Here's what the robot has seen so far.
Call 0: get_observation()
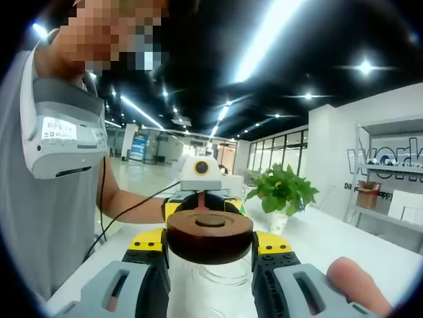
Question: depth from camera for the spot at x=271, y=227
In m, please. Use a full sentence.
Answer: The distance between the camera and the spot at x=271, y=227 comes out to 0.54 meters.

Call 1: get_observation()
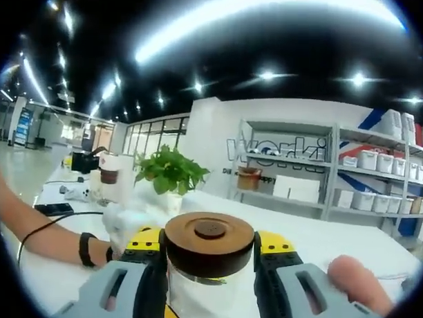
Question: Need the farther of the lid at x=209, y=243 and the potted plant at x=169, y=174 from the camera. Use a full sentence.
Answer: As for the lid at x=209, y=243 and the potted plant at x=169, y=174, the farther away is the potted plant.

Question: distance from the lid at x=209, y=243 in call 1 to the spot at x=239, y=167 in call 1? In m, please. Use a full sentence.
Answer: From the lid at x=209, y=243 in call 1 to the spot at x=239, y=167 in call 1 it is 2.30 meters.

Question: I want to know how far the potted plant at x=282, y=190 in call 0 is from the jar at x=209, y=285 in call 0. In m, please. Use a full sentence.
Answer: The 3D distance between the potted plant at x=282, y=190 in call 0 and the jar at x=209, y=285 in call 0 comes to 0.52 meters.

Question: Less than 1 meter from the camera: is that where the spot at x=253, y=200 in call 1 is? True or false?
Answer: False

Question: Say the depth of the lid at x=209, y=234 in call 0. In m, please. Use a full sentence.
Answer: As far as I can tell, the lid at x=209, y=234 in call 0 is 0.09 meters from the camera.

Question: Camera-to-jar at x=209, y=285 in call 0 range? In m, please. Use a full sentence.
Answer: The jar at x=209, y=285 in call 0 appears at a camera distance of 0.23 meters.

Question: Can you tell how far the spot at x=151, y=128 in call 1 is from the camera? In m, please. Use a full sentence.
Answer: The z-distance from the camera to the spot at x=151, y=128 in call 1 is 5.38 meters.

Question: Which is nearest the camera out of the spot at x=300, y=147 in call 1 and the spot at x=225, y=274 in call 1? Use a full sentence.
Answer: In the depth comparison of the spot at x=300, y=147 in call 1 and the spot at x=225, y=274 in call 1, the closer one is the spot at x=225, y=274 in call 1.

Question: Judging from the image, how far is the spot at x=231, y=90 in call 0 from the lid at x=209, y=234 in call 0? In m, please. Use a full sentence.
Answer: The real-world distance between the spot at x=231, y=90 in call 0 and the lid at x=209, y=234 in call 0 is approximately 3.57 meters.

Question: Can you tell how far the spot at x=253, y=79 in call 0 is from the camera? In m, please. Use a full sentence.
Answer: From where the picture was taken, the spot at x=253, y=79 in call 0 is about 2.63 meters away.

